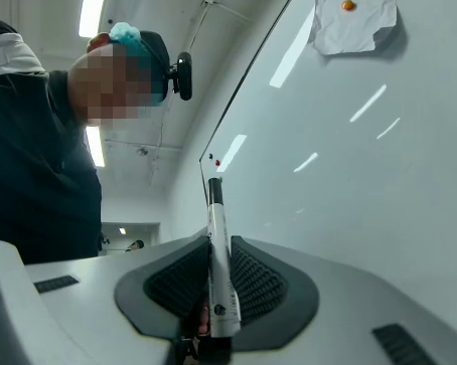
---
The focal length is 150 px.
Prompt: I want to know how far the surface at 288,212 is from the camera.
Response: approximately 1.3 ft

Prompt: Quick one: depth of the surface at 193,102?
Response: approximately 6.4 ft

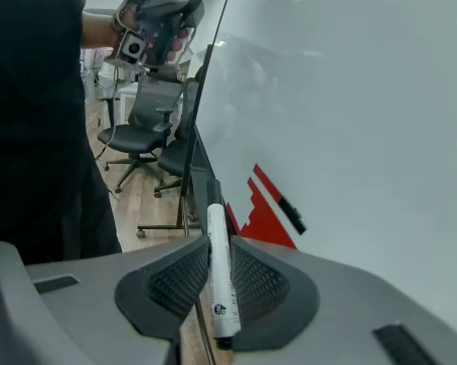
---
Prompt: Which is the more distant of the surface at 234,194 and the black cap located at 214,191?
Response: the surface at 234,194

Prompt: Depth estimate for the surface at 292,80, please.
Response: approximately 0.5 ft

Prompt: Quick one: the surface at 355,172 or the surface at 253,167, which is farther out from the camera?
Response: the surface at 253,167

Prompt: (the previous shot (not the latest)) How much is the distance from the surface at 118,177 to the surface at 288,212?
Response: approximately 12.6 ft

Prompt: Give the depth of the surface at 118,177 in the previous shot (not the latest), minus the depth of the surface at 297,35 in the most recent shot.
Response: 9.7 ft

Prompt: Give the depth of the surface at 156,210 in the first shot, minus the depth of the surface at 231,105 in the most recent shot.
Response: 11.0 ft

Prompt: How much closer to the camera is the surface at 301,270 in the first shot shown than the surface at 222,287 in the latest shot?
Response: 0.1 ft

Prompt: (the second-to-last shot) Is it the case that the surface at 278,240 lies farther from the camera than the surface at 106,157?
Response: no

